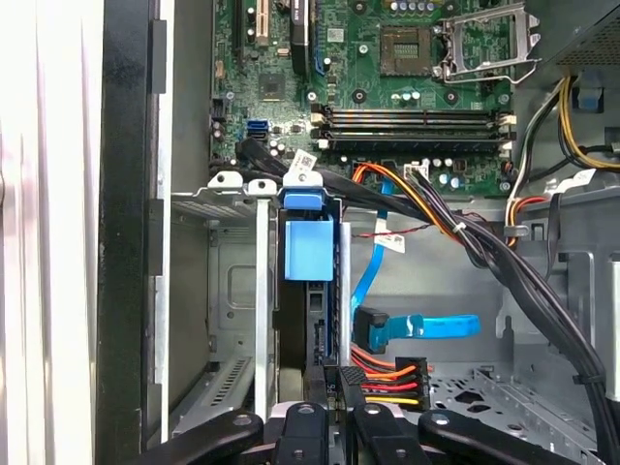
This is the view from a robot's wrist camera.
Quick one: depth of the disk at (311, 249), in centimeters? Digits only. 17.0
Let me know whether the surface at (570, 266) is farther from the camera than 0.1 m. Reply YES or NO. YES.
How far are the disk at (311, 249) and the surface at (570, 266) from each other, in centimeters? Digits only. 18.8
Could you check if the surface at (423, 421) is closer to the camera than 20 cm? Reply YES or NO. YES.
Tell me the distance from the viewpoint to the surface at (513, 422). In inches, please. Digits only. 9.2
